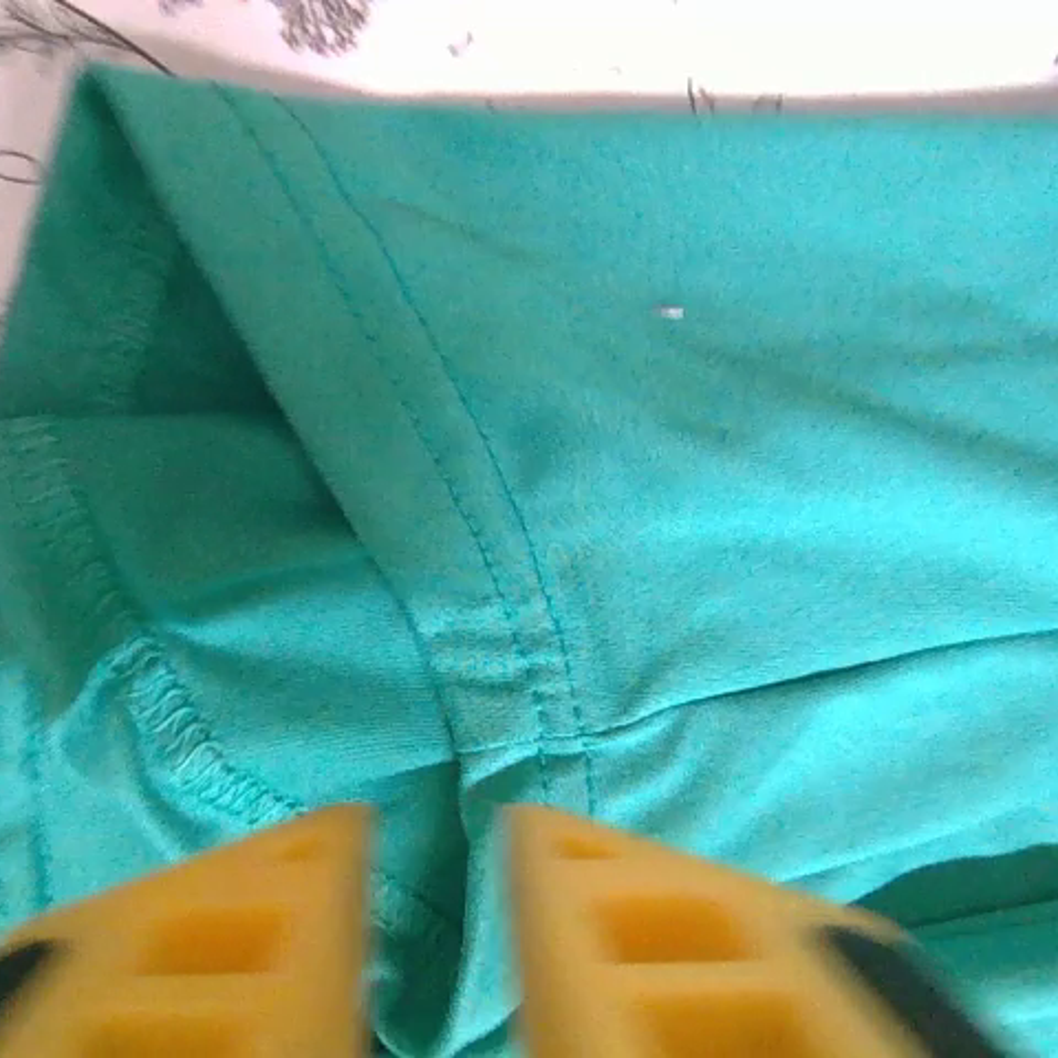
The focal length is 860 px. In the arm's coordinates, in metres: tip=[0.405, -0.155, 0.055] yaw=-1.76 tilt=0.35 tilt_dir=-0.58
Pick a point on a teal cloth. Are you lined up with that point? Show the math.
Teal cloth: pixel (441, 463)
Going straight down, the gripper lands at: (406, 739)
Gap right in the image ~ 0.004 m
Gap up in the image ~ 0.041 m
Image right, in the arm's axes = (cos(yaw), sin(yaw)) = (cos(-1.76), sin(-1.76)) = (-0.188, -0.982)
Image up, in the arm's axes = (-sin(yaw), cos(yaw)) = (0.982, -0.188)
Move = gap right * image right + gap up * image up = 0.004 * (-0.188, -0.982) + 0.041 * (0.982, -0.188) = (0.040, -0.012) m
Goal = tip + move = (0.405, -0.155) + (0.040, -0.012) = (0.445, -0.167) m
Distance to move = sqrt(0.040**2 + (-0.012)**2) = 0.042 m
Lined up (within 0.02 m)? 0.042 >= 0.02, so no
